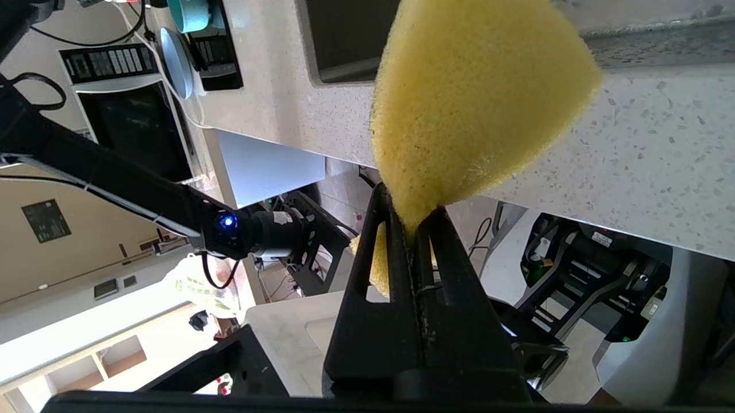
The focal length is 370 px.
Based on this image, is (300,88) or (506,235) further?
(506,235)

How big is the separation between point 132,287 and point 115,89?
2.439m

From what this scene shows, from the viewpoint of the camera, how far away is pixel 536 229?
1.048 m

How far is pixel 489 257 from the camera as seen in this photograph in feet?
3.992

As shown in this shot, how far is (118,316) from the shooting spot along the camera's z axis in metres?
2.992

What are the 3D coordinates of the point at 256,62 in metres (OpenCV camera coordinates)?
(-0.200, -0.255, 0.653)

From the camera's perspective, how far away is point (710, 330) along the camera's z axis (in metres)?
0.784

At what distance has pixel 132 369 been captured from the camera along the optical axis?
4682 mm

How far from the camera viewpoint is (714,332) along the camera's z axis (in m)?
0.787

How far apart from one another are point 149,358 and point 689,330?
5.646 meters

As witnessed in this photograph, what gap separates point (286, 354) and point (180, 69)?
0.973 metres

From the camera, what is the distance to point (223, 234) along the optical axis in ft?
2.015

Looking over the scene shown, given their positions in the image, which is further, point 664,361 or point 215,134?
point 215,134

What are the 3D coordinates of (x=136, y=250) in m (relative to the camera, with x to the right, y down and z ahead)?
(-2.028, 0.385, 3.197)

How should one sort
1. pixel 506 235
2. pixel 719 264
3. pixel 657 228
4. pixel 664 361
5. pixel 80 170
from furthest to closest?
pixel 506 235 > pixel 664 361 > pixel 719 264 > pixel 80 170 > pixel 657 228

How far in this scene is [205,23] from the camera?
736 mm

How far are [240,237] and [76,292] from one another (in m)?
3.184

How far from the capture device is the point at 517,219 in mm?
1101

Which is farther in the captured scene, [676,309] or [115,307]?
[115,307]

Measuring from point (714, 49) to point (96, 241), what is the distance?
12.148ft

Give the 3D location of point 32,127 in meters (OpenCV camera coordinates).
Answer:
(-0.435, -0.102, 0.473)

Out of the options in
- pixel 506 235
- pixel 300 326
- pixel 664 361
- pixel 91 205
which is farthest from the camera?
pixel 91 205

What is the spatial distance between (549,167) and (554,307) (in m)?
0.795
